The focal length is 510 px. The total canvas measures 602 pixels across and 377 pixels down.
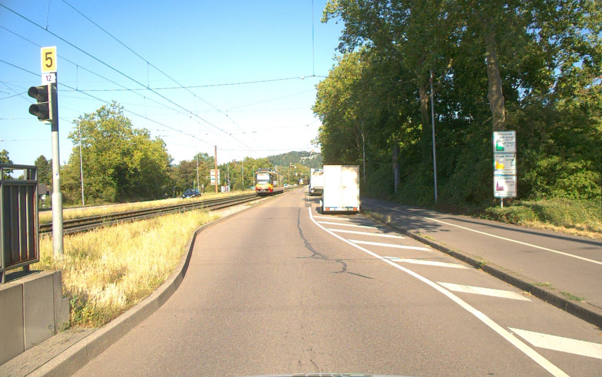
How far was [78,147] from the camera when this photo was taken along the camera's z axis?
7113 cm

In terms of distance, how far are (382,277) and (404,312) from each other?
97.9 inches

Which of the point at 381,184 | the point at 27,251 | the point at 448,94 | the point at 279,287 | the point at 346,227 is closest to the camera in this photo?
the point at 27,251

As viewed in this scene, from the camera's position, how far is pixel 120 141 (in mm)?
72024

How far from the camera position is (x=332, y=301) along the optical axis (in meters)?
6.80

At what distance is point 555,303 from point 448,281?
5.83 feet

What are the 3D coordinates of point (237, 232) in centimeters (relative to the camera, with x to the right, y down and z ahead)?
(-227, 150, 1684)

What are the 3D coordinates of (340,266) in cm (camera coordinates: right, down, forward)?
(67, 148, 976)

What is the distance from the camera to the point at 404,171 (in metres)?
41.6

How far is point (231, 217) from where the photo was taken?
24525mm

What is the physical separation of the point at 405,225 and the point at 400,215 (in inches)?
189

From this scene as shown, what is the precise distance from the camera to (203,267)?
31.6 feet

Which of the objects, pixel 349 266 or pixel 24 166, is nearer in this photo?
pixel 24 166

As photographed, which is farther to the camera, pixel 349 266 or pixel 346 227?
pixel 346 227

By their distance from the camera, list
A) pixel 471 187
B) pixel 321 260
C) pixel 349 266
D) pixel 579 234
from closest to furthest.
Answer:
pixel 349 266 → pixel 321 260 → pixel 579 234 → pixel 471 187

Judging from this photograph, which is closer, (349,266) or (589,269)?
(589,269)

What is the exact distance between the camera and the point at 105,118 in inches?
2873

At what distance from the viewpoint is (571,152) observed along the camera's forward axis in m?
18.0

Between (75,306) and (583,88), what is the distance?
24.9 m

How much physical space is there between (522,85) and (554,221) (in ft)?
39.6

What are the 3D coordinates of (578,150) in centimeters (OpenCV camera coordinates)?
(1003, -122, 1862)

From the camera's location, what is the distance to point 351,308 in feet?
21.0

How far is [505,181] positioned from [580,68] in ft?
37.8
